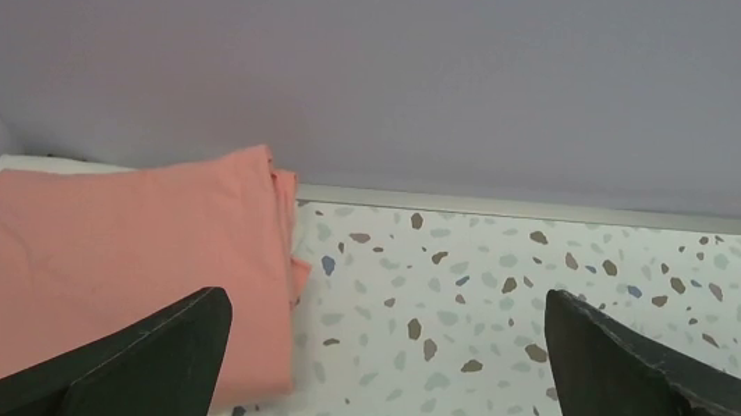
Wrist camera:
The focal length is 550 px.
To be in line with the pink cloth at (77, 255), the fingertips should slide 26.7 centimeters to the left.
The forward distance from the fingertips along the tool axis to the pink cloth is 18.8 centimeters.
